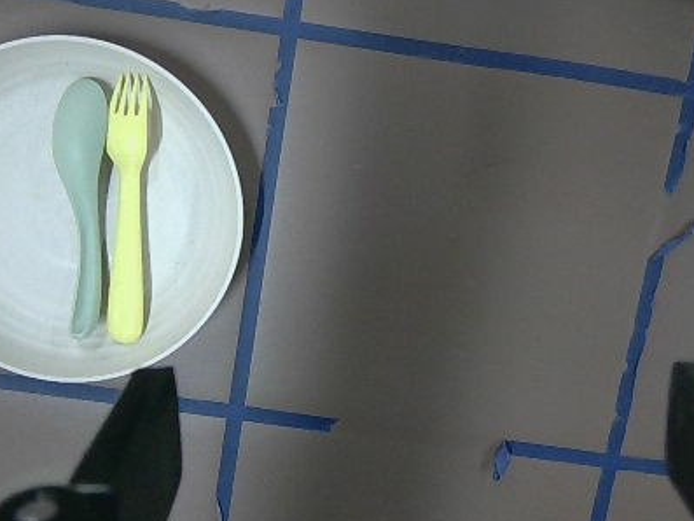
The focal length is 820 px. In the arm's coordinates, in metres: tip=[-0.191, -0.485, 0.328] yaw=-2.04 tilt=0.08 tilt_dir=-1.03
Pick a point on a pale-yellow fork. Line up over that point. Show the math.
Pale-yellow fork: pixel (126, 210)
Spot straight below the gripper: (369, 179)
Gap right in the picture ≈ -0.140 m
Gap up in the picture ≈ -0.013 m
Picture right, in the arm's axes = (cos(yaw), sin(yaw)) = (cos(-2.04), sin(-2.04)) = (-0.452, -0.892)
Picture up, in the arm's axes = (-sin(yaw), cos(yaw)) = (0.892, -0.452)
Move = gap right · picture right + gap up · picture up = -0.140 · (-0.452, -0.892) + (-0.013) · (0.892, -0.452) = (0.052, 0.131) m
Target = tip + move = (-0.191, -0.485) + (0.052, 0.131) = (-0.139, -0.354) m
Distance to move = √(0.052² + 0.131²) = 0.141 m
Lined up to begin with (within 0.02 m)? 0.141 ≥ 0.02, so no
